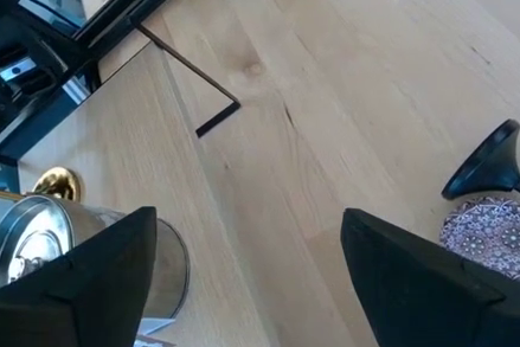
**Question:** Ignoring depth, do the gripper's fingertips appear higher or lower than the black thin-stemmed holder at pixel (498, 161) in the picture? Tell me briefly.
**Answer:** The gripper's fingertips are lower in the picture.

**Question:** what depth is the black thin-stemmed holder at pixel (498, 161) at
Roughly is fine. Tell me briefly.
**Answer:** Approximately 0.25m.

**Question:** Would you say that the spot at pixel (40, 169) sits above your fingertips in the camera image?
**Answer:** Yes.

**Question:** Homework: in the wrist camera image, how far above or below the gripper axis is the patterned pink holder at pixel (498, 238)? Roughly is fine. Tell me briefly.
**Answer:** About 0.08m down.

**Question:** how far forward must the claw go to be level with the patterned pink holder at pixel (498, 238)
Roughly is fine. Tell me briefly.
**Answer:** 0.12m ahead.

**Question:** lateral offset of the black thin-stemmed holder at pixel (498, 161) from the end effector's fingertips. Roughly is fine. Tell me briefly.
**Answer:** 0.17m to the right.

